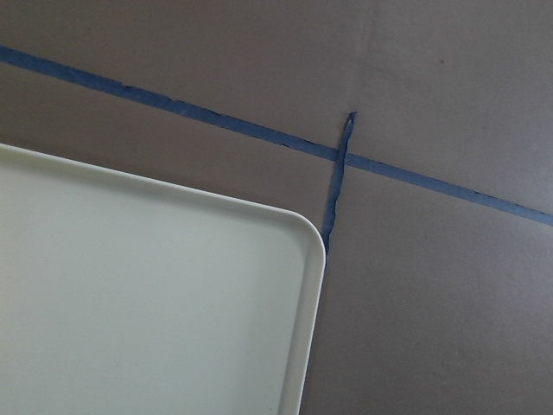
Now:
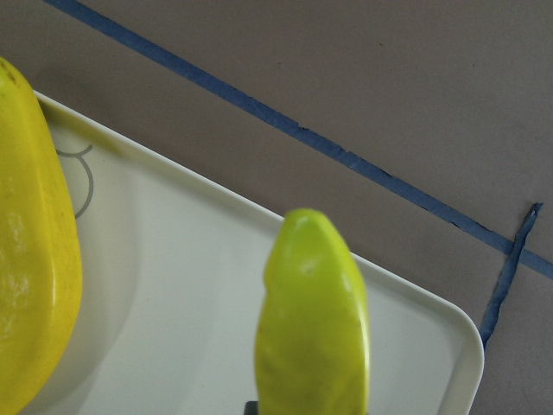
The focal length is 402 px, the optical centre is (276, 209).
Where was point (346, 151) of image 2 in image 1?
[174, 100]
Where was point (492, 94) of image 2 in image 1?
[297, 23]
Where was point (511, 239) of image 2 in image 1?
[336, 147]
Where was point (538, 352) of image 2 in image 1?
[373, 233]
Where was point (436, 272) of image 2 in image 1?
[277, 189]
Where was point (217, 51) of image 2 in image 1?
[21, 27]
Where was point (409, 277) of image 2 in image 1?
[254, 198]
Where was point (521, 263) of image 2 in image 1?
[347, 165]
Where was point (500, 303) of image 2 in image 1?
[335, 202]
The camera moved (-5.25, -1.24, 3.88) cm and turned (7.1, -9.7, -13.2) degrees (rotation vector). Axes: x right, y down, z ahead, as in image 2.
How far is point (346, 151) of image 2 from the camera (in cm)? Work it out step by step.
In image 1: (174, 100)
Lens distortion: small
Without the rotation = (174, 100) rotated by (-7.1, 9.7, 13.2) degrees = (266, 142)
Disparity in x = 266 − 346 = -80 px
Pixels from centre = 266 − 276 = -10 px
Depth = (focal length × move right − pixels from centre × move ahead) / disparity = (402 × (-5.25) − (-10) × 3.88) / (-80) = (-2110.5 − (-38.8)) / (-80) = -2071.7 / (-80) = 25.9 cm
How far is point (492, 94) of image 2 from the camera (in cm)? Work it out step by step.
In image 1: (297, 23)
Lens distortion: small
Without the rotation = (297, 23) rotated by (-7.1, 9.7, 13.2) degrees = (400, 93)
Disparity in x = 400 − 492 = -92 px
Pixels from centre = 400 − 276 = 124 px
Depth = (focal length × move right − pixels from centre × move ahead) / disparity = (402 × (-5.25) − 124 × 3.88) / (-92) = (-2110.5 − 481.12) / (-92) = -2591.62 / (-92) = 28.2 cm
